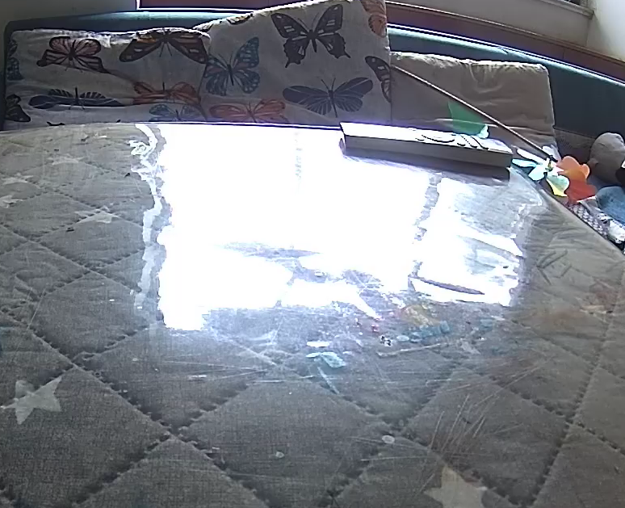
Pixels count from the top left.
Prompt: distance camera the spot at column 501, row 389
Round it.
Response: about 9 in

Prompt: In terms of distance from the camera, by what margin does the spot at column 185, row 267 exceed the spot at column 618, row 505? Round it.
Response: about 5 in

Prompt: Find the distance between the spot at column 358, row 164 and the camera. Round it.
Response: about 19 in

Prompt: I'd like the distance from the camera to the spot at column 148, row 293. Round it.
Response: about 11 in

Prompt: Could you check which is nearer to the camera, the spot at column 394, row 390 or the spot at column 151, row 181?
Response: the spot at column 394, row 390

